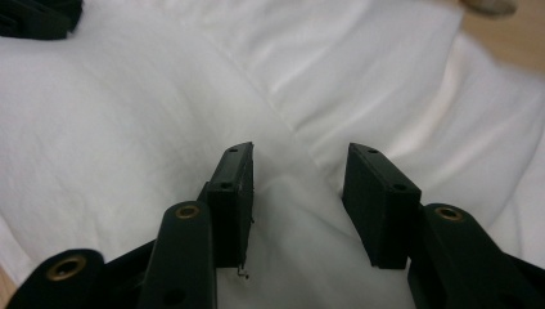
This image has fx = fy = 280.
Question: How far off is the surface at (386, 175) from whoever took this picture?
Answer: It's roughly 8 centimeters from the lens.

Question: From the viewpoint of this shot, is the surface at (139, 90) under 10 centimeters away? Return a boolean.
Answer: False

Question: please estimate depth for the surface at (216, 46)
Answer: Maybe 20 centimeters.

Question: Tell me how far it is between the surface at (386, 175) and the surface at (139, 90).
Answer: roughly 16 centimeters

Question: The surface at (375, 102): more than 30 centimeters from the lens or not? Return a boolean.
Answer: False

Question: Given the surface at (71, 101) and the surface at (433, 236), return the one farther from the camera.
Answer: That's the surface at (71, 101).

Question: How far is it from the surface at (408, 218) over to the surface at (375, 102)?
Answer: It's about 11 centimeters.

